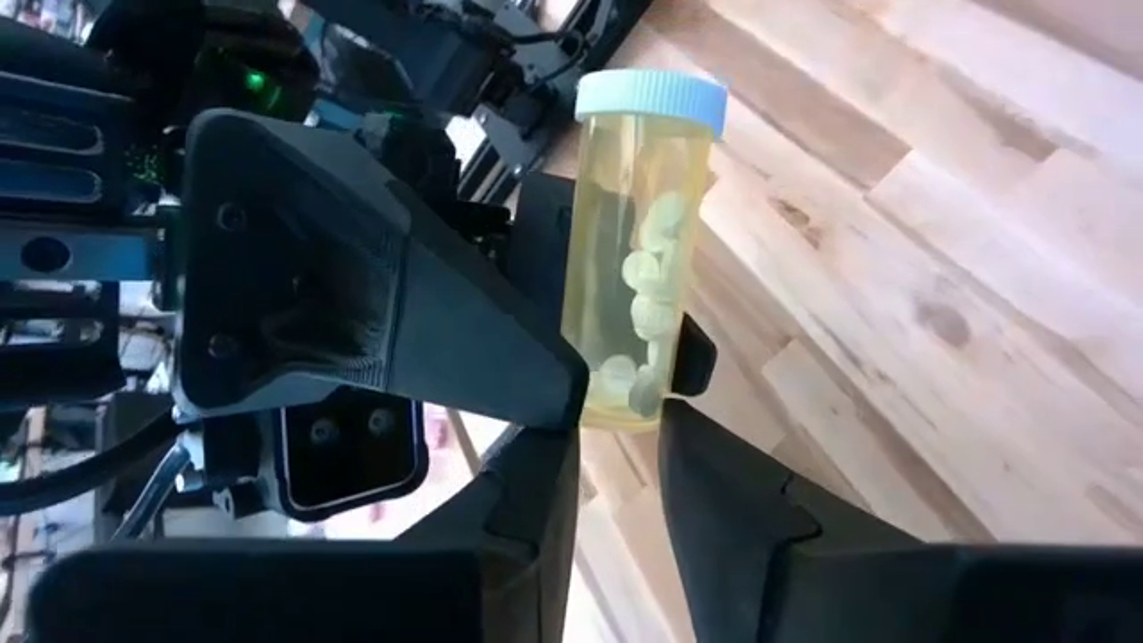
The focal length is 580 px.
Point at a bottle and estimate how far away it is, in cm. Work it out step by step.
Location: (649, 109)
Edges: (570, 244), (689, 255)
Span in pixels = √((689 − 570)² + (255 − 244)²) = 120 px
Physical span ≈ 2.1 cm
Distance from the camera = focal length × physical span ÷ span in pixels = 580 × 2.1 ÷ 120 = 10.2 cm
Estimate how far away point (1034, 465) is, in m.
0.316
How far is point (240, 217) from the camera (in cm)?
10.8
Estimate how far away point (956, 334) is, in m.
0.348
